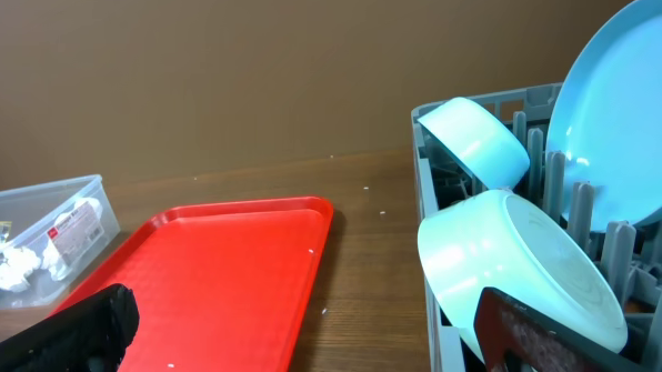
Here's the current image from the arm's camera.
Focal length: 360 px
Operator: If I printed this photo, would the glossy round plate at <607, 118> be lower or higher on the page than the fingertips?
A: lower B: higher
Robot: B
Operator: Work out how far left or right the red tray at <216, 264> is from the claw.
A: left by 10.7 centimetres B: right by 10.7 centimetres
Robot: A
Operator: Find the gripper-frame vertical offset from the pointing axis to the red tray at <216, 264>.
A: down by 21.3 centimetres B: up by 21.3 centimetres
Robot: A
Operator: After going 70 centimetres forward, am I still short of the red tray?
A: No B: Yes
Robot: A
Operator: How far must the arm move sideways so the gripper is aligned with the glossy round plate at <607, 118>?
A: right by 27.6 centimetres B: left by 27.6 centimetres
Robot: A
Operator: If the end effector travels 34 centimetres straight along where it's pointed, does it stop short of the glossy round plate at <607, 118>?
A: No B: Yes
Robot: A
